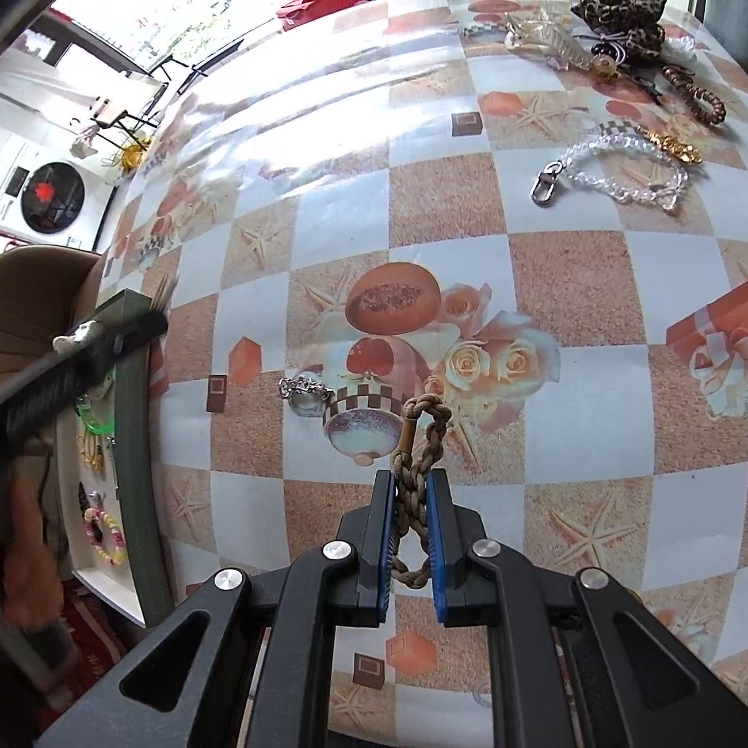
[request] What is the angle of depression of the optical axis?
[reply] 66 deg
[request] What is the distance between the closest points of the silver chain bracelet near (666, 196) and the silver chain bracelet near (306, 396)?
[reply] 155 mm
